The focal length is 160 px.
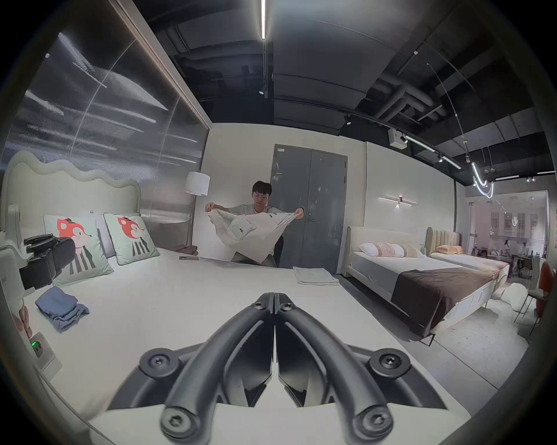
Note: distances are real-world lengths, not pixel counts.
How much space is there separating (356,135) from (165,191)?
12.003 feet

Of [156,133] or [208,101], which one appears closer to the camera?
[156,133]

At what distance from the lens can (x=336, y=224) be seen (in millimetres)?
2940

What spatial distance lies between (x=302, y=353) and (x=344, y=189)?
3.205 metres

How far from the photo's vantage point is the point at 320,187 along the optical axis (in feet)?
9.558

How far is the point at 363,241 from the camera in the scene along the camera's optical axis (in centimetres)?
269.8

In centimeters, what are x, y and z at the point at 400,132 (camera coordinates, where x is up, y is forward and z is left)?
(162.0, 211.1, -217.6)

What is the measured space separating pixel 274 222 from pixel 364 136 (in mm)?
3160

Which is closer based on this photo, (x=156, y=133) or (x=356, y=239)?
(x=156, y=133)

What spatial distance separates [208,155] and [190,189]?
3.642 ft

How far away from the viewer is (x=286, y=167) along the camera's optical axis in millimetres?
2877

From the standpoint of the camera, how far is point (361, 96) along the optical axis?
1.675m

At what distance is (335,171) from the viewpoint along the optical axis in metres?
2.918

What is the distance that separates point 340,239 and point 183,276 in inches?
107.21

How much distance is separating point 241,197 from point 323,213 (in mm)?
1489

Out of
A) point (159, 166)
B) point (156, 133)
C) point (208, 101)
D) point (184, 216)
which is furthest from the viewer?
point (208, 101)

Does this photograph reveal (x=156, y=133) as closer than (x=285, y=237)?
Yes

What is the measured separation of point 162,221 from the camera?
6.188 feet

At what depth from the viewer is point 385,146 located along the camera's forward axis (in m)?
2.960

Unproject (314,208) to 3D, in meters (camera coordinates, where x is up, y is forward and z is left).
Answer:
(0.275, 2.916, -0.654)

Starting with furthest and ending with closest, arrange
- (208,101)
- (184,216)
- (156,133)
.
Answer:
(208,101) > (184,216) > (156,133)

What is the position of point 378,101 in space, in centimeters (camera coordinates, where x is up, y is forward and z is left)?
(250.4, 236.9, -204.7)

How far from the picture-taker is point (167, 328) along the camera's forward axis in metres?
0.387
